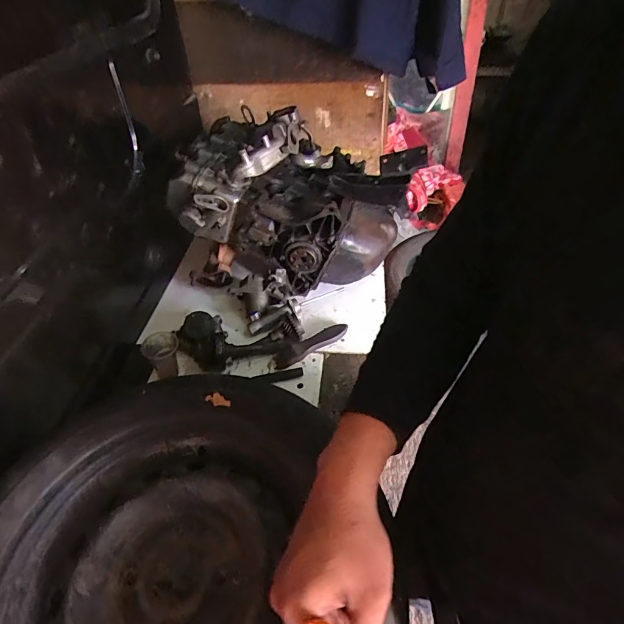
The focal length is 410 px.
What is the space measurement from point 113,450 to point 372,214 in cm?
70.4

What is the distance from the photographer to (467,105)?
2113mm

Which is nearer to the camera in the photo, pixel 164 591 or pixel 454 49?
pixel 164 591

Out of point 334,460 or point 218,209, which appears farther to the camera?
point 218,209

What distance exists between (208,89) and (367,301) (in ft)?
2.301

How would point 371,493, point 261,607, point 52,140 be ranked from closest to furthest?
point 371,493 < point 261,607 < point 52,140

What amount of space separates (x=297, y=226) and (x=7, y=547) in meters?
0.671

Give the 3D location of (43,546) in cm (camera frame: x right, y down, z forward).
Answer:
(-33.1, 28.9, 50.0)

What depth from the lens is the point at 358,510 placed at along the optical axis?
0.297 m

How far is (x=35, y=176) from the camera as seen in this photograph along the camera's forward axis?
863 mm

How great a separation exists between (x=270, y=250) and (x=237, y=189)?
0.147 m

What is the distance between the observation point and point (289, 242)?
0.875 m

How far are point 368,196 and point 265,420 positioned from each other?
0.554 m

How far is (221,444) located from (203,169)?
21.74 inches

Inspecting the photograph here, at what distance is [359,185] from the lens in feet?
2.941

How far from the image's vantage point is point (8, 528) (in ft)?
1.586

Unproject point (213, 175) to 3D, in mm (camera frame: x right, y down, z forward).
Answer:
(-205, -283, 843)

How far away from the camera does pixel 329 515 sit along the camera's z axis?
0.296 metres

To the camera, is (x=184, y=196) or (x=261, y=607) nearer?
(x=261, y=607)

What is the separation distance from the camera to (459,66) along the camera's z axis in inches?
39.40

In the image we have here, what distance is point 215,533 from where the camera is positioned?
1.705ft

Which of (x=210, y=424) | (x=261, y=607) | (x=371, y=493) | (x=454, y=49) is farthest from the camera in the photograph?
(x=454, y=49)

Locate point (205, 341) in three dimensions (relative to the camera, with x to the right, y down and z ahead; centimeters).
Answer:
(-21.8, 6.0, 82.6)
